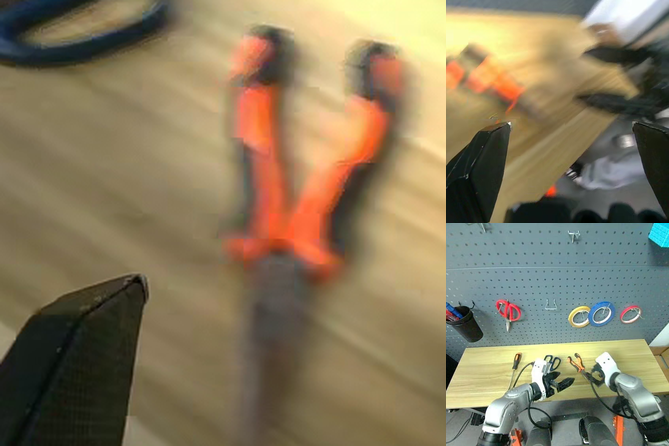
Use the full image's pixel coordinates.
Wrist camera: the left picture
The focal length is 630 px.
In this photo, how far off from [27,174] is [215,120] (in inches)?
2.58

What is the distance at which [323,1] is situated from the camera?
0.804 feet

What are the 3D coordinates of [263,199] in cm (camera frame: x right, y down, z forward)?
(1.2, -0.7, 18.8)

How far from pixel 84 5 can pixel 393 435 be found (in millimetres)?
187

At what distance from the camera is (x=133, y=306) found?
102mm

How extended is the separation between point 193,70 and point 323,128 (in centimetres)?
5.3

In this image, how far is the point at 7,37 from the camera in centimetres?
22.6

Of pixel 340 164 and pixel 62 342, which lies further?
pixel 340 164

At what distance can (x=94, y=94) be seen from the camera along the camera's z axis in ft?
0.746

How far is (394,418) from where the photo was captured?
0.566 feet

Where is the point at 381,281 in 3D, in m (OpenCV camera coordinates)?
(0.049, 0.018, 0.189)

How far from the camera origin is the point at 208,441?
17.3cm

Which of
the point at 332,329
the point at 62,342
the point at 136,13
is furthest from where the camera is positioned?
the point at 136,13

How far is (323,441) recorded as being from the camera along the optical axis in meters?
0.172

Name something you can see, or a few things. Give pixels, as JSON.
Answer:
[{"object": "pliers", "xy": [262, 183]}]

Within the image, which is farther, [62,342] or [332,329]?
[332,329]

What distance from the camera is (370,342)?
182 mm

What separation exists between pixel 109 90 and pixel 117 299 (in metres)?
0.148
